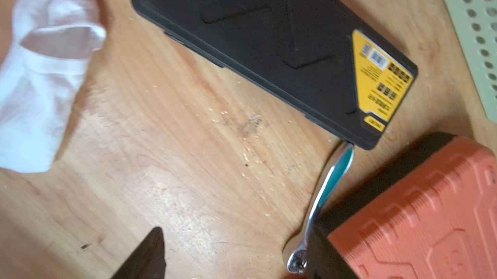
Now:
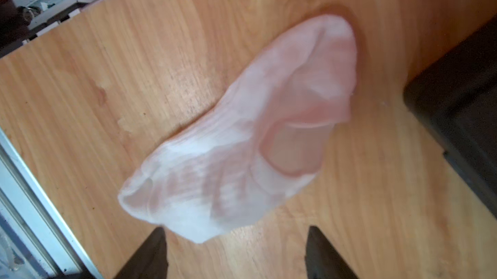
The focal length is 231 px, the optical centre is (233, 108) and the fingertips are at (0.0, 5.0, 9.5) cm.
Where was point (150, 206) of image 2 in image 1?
out of view
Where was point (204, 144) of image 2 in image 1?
[12, 79]
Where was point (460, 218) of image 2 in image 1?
[213, 77]
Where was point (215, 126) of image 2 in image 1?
[14, 60]
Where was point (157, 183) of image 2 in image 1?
out of view
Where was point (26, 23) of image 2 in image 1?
out of view
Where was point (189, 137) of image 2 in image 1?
out of view
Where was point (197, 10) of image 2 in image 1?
out of view
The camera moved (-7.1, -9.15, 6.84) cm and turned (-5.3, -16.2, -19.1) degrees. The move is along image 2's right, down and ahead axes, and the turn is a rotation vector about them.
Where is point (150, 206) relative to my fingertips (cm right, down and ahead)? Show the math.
Same point in image 1: out of view, so can't triangulate
Depth by eye ≈ 12.4 cm
Right of the camera ≈ -4.5 cm
Down from the camera ≈ 5.0 cm
Offset = (right, down, depth) - fingertips = (-4.5, 5.0, 12.4) - (0.0, 5.0, 9.5) = (-4.5, 0.0, 2.9) cm
If I closed now, would that point be between the fingertips? no
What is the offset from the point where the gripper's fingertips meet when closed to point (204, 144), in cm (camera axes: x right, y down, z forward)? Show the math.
Same point in image 1: (12, 79)
Lens distortion: small
Without the rotation = (12, 79) rotated by (5.3, 16.2, 19.1) degrees = (128, 14)
Shift in y = 14 - 144 = -130 px
Pixels from centre = 14 - 108 = -94 px
Depth = (focal length × move down - pixels from centre × move ahead) / shift = (231 × (-9.15) - (-94) × 6.84) / (-130) = (-2113.65 - (-642.96)) / (-130) = -1470.69 / (-130) = 11.3 cm
Right of the camera = (x - centre x) × depth / focal length = (204 - 233) × 11.3 / 231 = -1.4 cm
Down from the camera = (y - centre y) × depth / focal length = (144 - 108) × 11.3 / 231 = 1.8 cm
Offset = (right, down, depth) - fingertips = (-1.4, 1.8, 11.3) - (0.0, 5.0, 9.5) = (-1.4, -3.2, 1.8) cm
If I closed now, would that point be between the fingertips? no
